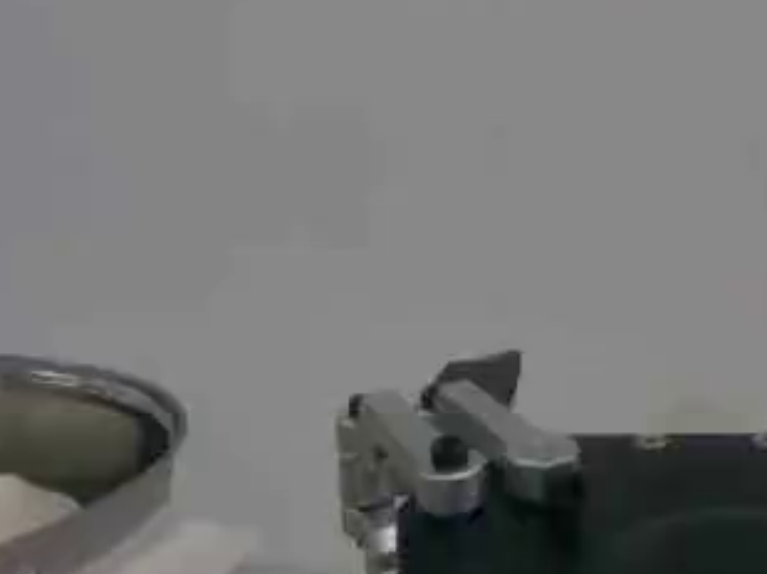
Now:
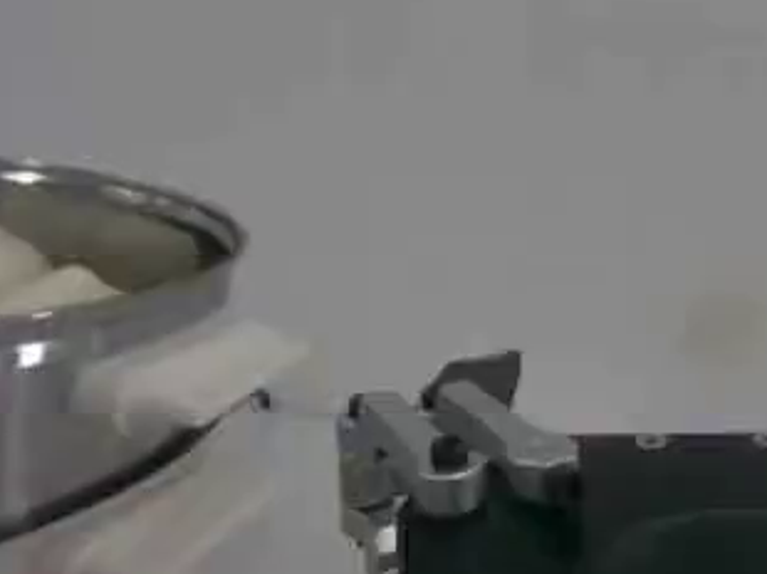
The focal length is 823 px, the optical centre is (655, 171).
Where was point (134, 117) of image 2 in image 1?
[73, 279]
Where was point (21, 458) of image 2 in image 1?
out of view
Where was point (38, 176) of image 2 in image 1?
out of view
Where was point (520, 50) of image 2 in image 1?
[465, 179]
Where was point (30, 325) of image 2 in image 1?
out of view
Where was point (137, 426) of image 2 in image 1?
out of view
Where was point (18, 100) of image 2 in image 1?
out of view
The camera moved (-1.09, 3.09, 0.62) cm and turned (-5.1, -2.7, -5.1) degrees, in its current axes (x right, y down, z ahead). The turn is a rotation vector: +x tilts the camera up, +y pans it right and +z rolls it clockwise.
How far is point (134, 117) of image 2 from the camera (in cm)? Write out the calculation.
Match in image 1: (73, 279)
Lens distortion: too large to triangulate
Depth ≈ 66.5 cm
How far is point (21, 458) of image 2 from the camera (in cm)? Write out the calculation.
Match in image 1: out of view, so can't triangulate
Depth ≈ 26.0 cm
